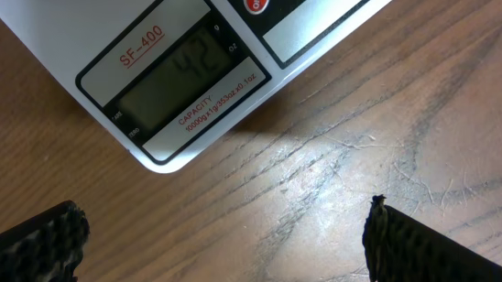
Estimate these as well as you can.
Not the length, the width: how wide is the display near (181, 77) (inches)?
0.8 inches
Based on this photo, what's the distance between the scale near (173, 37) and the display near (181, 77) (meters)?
0.017 meters
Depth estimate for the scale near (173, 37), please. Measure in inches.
4.9 inches
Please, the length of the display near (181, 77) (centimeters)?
5.1 centimeters
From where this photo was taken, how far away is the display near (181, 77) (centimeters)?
12.9 centimeters
